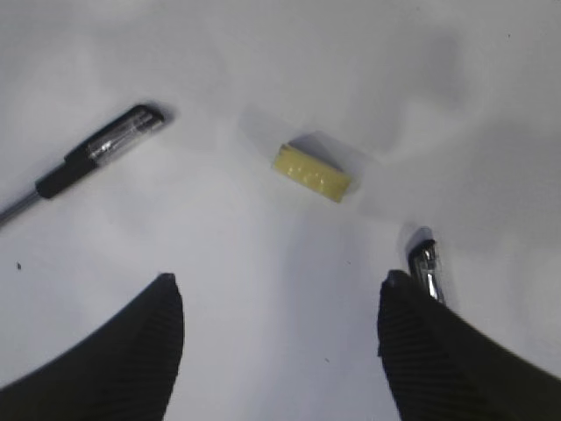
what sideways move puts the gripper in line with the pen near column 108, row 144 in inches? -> Left by 3.0 inches.
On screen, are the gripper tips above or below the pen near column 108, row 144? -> Below.
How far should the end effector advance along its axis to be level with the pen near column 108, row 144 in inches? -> About 3.6 inches.
